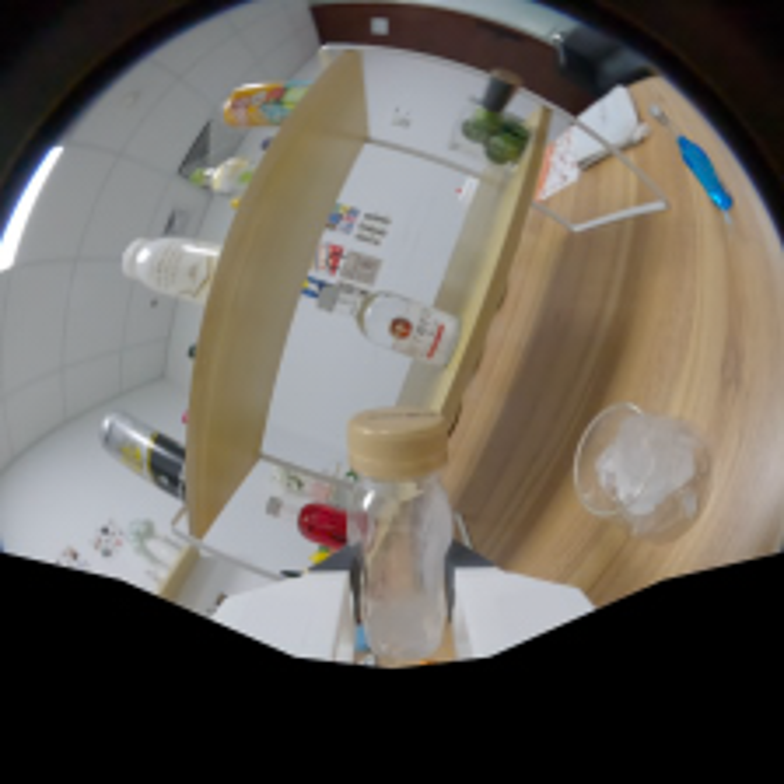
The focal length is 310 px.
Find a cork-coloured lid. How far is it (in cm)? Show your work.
Pixel: (386, 446)
Edges: (348, 442), (446, 442)
Size in pixels = 446 − 348 = 98 px
Actual size ≈ 3.1 cm
Distance = focal length × actual size / size in pixels = 310 × 3.1 / 98 = 9.8 cm
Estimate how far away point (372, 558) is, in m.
0.100
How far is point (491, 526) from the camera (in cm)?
35.0
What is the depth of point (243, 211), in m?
0.154
